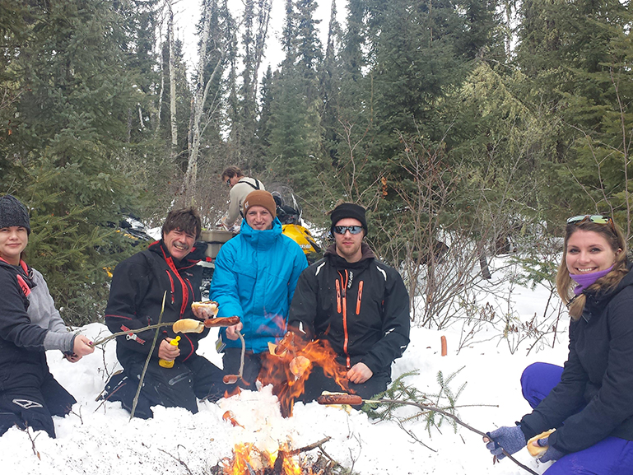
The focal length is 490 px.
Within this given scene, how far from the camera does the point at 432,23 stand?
31.4 ft

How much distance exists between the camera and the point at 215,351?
4662 millimetres

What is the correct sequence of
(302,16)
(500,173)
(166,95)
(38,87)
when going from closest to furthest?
(38,87), (500,173), (166,95), (302,16)

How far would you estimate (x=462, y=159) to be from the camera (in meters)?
8.30

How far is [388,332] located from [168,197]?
11753 millimetres

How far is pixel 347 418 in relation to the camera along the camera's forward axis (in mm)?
3238

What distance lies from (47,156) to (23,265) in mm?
2416

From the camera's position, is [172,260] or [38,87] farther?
[38,87]

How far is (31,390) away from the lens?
288 cm

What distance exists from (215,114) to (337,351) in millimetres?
21541

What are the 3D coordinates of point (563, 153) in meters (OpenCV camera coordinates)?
(5.25, -1.79, 10.73)

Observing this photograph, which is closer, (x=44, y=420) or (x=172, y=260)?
(x=44, y=420)

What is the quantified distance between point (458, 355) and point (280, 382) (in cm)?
162

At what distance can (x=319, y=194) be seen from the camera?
1099cm

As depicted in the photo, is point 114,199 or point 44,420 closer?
point 44,420

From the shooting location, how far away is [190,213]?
3.61 metres

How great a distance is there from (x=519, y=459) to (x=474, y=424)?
1.50 feet

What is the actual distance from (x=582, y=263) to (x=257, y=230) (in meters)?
2.27

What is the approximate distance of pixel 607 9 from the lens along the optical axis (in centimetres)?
857

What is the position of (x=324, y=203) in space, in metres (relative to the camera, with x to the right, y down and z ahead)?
(0.13, -0.58, 8.49)

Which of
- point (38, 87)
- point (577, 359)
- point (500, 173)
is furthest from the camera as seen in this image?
point (500, 173)

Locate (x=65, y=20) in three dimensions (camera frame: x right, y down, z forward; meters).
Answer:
(-2.85, -2.45, 5.43)

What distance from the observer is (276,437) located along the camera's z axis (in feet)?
9.11
